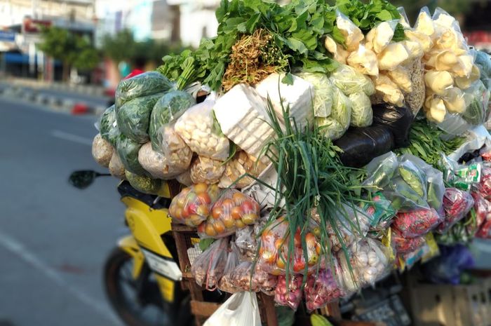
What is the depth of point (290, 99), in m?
1.778
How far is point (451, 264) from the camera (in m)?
3.180
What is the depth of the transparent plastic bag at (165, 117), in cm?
183.5
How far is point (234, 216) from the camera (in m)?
1.814
